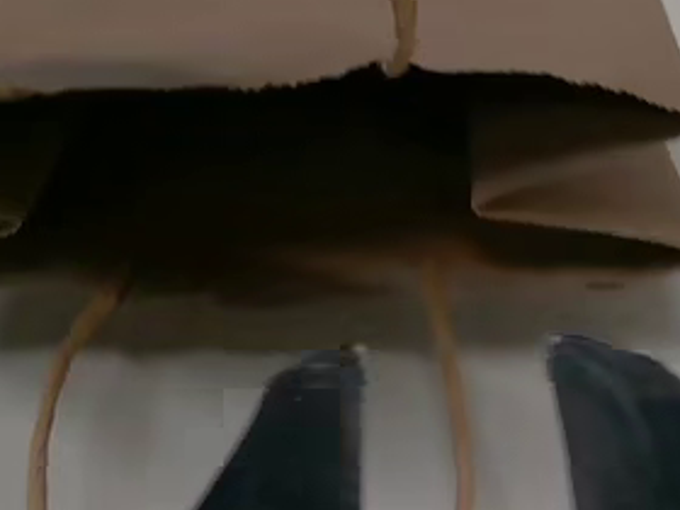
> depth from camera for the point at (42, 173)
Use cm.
20.1
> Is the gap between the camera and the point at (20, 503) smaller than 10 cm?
No
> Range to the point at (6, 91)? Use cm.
19.1
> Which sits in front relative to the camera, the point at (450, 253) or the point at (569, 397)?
point at (569, 397)
